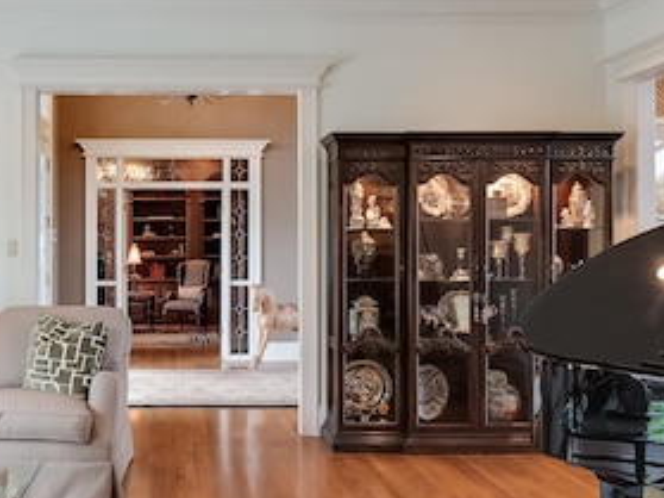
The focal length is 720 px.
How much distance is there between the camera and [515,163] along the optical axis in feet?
16.4

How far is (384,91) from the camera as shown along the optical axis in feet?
17.0

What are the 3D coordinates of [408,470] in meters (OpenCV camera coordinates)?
(0.42, 1.32, 4.49)

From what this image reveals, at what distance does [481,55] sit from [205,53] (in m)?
1.92

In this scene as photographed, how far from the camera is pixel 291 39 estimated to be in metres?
5.02

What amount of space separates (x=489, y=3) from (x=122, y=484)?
3.94m

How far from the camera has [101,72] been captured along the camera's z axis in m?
4.64

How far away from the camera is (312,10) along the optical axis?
16.5 ft

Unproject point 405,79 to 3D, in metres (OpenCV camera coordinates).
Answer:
(0.47, -1.17, 5.22)

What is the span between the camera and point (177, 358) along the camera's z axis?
814 centimetres

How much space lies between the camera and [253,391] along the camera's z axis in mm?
6461

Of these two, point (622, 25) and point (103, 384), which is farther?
point (622, 25)

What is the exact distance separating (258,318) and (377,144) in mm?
3382

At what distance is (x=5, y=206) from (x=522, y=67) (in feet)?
12.1

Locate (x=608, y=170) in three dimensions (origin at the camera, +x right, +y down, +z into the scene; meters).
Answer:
(1.72, -0.51, 5.11)

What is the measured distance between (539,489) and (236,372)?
148 inches

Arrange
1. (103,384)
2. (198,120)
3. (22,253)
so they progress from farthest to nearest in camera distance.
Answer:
(198,120) → (22,253) → (103,384)

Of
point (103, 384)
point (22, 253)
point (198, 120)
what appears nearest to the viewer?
point (103, 384)

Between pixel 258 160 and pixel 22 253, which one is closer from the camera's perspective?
pixel 22 253

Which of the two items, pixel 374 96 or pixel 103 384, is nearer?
pixel 103 384

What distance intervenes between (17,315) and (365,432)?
235 centimetres

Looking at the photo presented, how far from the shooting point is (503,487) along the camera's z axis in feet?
14.0

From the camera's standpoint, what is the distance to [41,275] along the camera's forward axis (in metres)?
4.86
